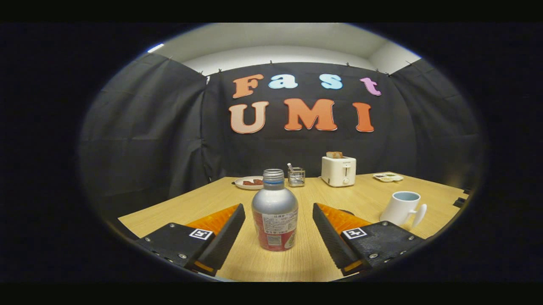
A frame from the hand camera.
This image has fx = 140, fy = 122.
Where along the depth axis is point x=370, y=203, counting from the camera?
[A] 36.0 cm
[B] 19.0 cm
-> A
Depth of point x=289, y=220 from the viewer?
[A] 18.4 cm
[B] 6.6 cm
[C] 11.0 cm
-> A
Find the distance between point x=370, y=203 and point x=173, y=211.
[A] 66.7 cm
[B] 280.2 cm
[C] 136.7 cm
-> A
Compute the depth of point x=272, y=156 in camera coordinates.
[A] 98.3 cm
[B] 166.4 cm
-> A
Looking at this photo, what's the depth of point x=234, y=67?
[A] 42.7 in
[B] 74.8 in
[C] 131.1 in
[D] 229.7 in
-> A
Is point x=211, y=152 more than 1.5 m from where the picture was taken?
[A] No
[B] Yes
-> A
